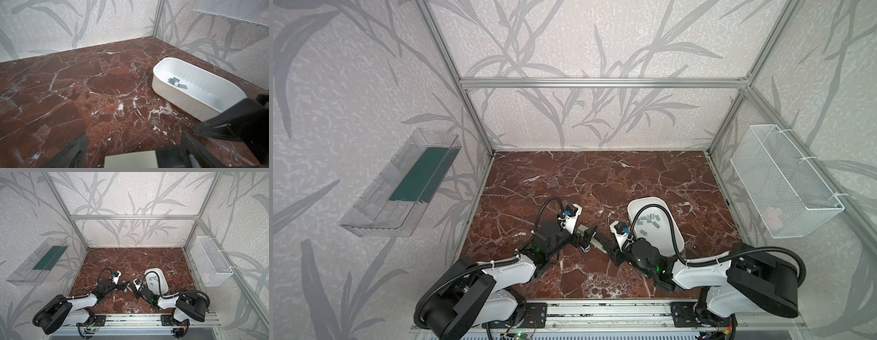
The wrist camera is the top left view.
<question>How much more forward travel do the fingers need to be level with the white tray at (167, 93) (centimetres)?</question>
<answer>16.2 centimetres</answer>
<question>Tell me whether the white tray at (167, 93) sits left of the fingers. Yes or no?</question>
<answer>No</answer>
